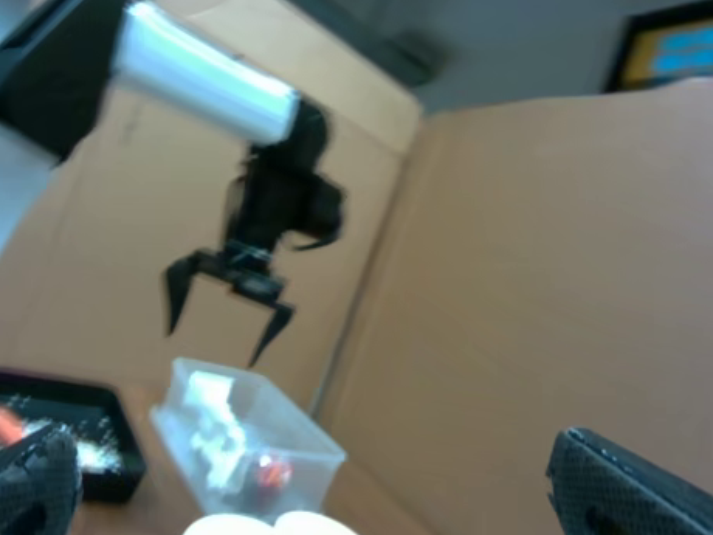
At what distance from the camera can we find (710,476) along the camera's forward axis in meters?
0.582

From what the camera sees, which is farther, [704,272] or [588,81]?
[588,81]

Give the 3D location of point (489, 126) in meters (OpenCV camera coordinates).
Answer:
(0.260, -0.279, 1.019)

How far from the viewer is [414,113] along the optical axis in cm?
119.4

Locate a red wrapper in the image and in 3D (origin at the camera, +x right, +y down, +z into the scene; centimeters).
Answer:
(273, 475), at (-10.7, 26.7, 63.9)

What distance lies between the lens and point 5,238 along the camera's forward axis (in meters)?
0.340

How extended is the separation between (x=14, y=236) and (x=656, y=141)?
39.76 inches

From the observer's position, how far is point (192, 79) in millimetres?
399

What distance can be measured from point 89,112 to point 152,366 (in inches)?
28.78

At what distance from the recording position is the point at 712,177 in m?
0.686

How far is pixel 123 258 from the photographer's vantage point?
35.25 inches

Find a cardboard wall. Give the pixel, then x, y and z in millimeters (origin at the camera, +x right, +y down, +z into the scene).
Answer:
[600,284], at (346, 24, 746)

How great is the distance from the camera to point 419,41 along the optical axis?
243.0 cm

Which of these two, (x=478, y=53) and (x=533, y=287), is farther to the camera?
(x=478, y=53)

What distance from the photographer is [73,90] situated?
0.330 m

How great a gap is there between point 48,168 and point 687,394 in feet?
2.320

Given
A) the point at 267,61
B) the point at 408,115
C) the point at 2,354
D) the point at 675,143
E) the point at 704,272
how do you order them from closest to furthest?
the point at 704,272 → the point at 675,143 → the point at 2,354 → the point at 267,61 → the point at 408,115

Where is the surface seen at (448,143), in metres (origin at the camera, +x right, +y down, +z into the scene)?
(0.195, -0.266, 1.097)

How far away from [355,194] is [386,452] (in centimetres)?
55.0
